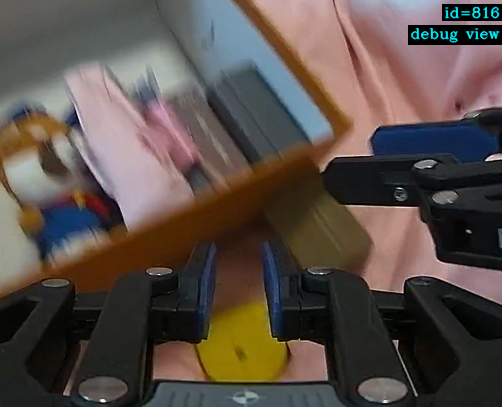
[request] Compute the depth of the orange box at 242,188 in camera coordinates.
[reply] approximately 230 mm
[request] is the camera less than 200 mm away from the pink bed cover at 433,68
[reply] no
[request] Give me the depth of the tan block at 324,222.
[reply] approximately 278 mm
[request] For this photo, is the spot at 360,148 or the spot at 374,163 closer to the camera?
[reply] the spot at 374,163
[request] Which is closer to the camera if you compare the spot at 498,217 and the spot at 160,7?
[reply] the spot at 498,217
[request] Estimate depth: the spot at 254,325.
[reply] approximately 294 mm
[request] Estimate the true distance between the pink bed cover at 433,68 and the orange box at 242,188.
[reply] approximately 225 mm
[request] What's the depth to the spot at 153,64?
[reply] approximately 366 mm
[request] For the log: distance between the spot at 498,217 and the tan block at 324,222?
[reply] approximately 177 mm
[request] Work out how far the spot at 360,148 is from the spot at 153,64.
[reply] approximately 179 mm
